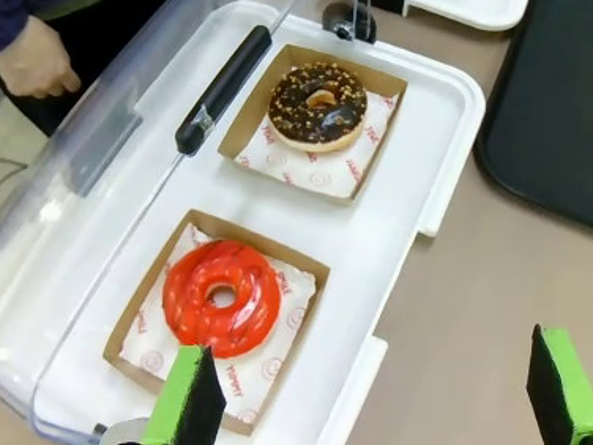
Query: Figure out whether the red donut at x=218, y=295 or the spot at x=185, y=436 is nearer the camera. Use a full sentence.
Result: Of the spot at x=185, y=436 and the red donut at x=218, y=295, the one in front from the camera's view is the spot at x=185, y=436.
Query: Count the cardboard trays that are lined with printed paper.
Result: There are two cardboard trays lined with printed paper.
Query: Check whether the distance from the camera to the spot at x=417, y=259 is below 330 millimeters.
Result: nope
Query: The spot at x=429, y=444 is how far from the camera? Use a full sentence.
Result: Along the camera's viewing axis, the spot at x=429, y=444 is 407 millimeters out.
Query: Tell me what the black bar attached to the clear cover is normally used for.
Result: It is a handle, normally used for lifting or opening the cover.
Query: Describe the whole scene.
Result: Two donuts, one with glossy red icing and one with dark icing and crumbs, sit in paper-lined cardboard trays on a white surface. A clear cover with a black handle is beside them, and part of a person's hand shows at the upper left. Black and bright green gripper fingers are visible along the lower part of the view.
